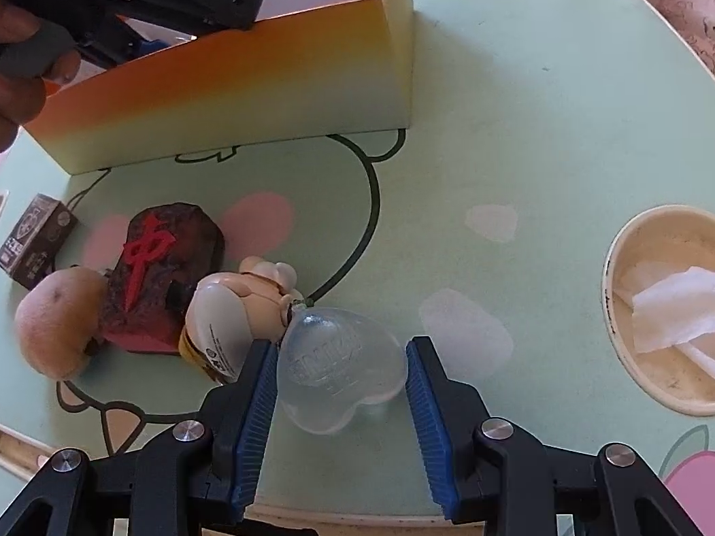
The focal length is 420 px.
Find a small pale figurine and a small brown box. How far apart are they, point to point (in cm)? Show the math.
Small pale figurine: at (240, 307), depth ≈ 12.1 cm
Small brown box: at (28, 251), depth ≈ 19.5 cm
Gap across the image ≈ 15.3 cm
Depth gap = 19.5 − 12.1 = 7.4 cm
Distance = √(gap across the image² + depth gap²) = √(15.3² + 7.4²) = 17.0 cm
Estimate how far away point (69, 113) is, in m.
0.205
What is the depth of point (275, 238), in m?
0.171
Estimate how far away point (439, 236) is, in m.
0.151
